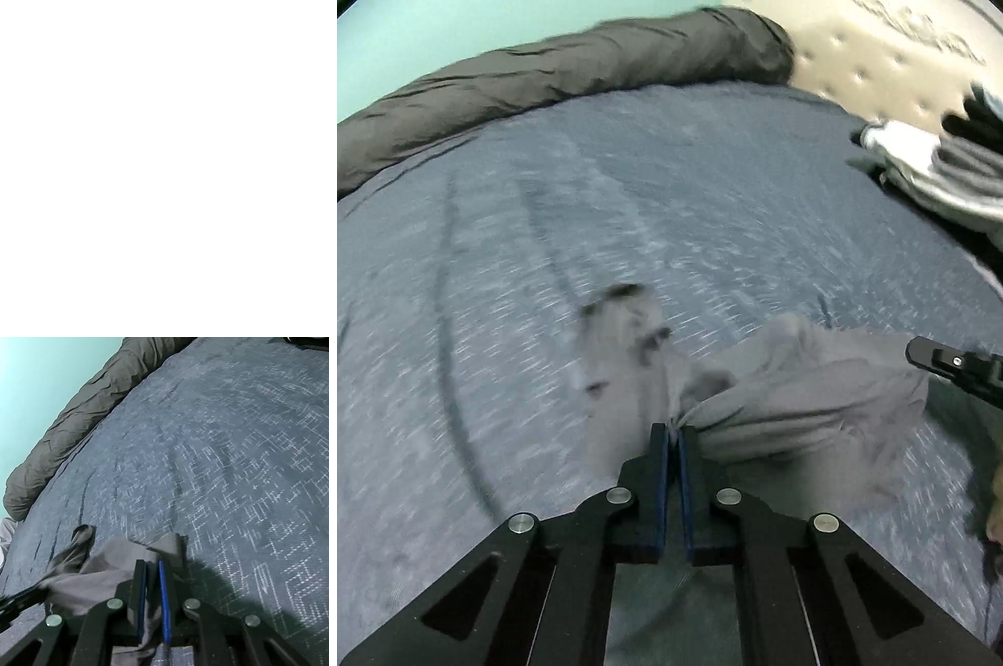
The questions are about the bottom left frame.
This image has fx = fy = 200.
sensor-to-pixel (28,401) distance: 880mm
depth at pixel (99,533): 275mm
pixel (141,361) z distance from camera: 647mm
pixel (306,425) depth: 128mm
